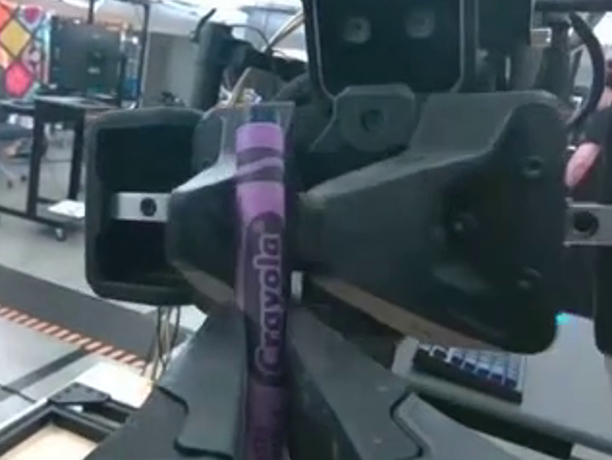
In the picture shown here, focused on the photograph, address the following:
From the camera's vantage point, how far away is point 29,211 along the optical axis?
4.415 m

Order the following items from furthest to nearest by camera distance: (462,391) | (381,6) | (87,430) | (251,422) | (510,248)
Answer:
(462,391)
(87,430)
(381,6)
(510,248)
(251,422)

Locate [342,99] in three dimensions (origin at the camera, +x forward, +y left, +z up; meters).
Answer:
(0.185, -0.010, 0.038)

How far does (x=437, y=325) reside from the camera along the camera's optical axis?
0.131 meters

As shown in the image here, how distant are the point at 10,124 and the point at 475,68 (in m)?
6.078

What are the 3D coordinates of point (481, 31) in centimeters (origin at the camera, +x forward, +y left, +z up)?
(18.2, -4.7, 5.5)

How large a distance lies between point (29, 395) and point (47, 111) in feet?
8.609

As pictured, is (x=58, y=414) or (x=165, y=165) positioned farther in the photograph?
(x=58, y=414)

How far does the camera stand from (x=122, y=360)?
9.043ft

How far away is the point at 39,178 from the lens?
4.494 m

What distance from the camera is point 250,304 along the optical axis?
0.327 feet

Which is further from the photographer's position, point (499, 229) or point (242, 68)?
point (242, 68)

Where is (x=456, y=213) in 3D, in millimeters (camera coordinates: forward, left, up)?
(149, -33, 4)

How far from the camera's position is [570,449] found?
0.932m

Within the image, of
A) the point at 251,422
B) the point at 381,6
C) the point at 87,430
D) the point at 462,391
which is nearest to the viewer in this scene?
the point at 251,422

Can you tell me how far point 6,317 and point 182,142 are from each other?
3.126 m

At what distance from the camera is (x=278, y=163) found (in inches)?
4.06

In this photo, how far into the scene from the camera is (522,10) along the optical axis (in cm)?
18.0

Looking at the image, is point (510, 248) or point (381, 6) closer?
point (510, 248)

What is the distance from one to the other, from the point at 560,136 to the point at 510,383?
895mm

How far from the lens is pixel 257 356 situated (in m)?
0.094

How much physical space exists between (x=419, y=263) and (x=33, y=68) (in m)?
6.060

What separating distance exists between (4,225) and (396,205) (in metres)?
4.831
